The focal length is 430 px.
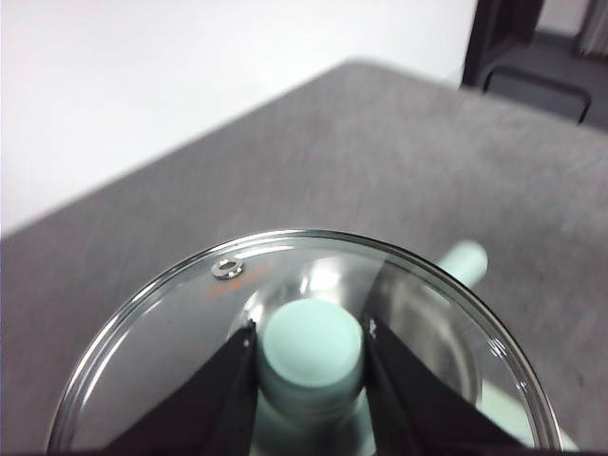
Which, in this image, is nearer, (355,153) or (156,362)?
(156,362)

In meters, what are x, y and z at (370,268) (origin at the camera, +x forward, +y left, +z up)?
(0.177, -0.025, -0.016)

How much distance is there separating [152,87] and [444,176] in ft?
1.39

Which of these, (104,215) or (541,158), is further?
(541,158)

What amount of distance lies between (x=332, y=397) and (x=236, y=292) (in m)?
0.08

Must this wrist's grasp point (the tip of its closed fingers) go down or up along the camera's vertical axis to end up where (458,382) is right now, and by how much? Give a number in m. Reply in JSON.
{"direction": "down", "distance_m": 0.026}

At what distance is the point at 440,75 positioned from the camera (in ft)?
4.08

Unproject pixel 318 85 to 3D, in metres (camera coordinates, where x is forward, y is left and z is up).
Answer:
(0.813, -0.014, 0.270)

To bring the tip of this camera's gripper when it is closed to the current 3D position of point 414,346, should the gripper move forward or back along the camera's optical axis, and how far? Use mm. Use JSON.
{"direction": "forward", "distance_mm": 24}

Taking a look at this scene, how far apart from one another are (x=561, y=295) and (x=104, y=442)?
0.48m

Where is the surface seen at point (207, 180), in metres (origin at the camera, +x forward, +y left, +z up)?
(0.608, 0.146, 0.068)

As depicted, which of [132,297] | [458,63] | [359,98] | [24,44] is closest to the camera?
[132,297]

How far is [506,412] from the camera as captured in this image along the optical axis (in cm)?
14.2

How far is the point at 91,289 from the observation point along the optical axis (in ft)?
1.55

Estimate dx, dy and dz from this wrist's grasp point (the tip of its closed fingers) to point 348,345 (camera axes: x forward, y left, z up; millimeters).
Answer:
(-28, -9, -1)

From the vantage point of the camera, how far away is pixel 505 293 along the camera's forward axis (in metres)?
0.47

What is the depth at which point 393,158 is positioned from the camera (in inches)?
25.46

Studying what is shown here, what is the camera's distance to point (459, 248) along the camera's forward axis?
1.190ft

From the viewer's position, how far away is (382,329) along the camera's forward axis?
108mm

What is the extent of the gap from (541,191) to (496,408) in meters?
0.53

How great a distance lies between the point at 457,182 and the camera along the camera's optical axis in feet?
1.99

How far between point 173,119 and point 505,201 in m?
0.48

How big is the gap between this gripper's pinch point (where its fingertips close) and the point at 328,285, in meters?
0.04

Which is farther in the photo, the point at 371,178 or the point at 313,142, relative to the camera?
the point at 313,142

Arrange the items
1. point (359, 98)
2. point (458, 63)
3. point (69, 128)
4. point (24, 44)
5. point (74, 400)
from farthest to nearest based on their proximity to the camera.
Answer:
point (458, 63)
point (359, 98)
point (69, 128)
point (24, 44)
point (74, 400)

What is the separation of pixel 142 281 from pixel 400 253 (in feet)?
1.24

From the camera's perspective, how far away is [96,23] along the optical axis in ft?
1.65
